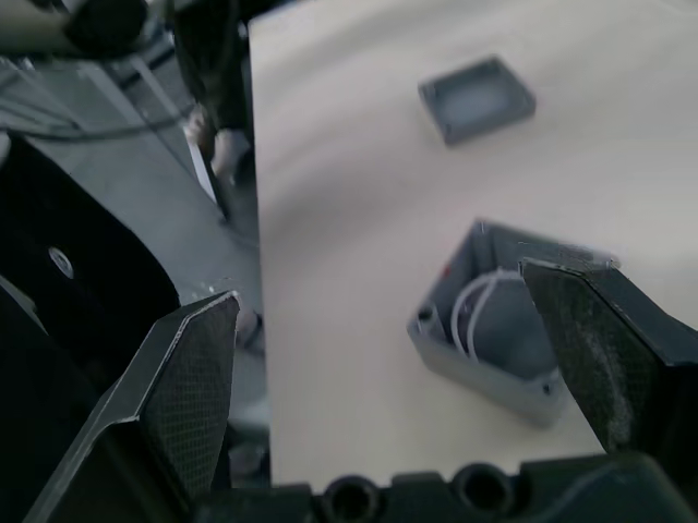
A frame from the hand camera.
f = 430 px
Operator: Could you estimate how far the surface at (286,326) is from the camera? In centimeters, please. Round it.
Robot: 27 cm
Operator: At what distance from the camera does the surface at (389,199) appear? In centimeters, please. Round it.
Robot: 32 cm
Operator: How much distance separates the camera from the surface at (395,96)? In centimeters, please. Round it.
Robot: 39 cm
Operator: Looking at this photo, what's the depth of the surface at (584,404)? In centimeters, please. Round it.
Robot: 8 cm
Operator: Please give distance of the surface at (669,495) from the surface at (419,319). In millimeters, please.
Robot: 158 mm
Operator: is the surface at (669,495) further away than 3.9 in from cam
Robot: no
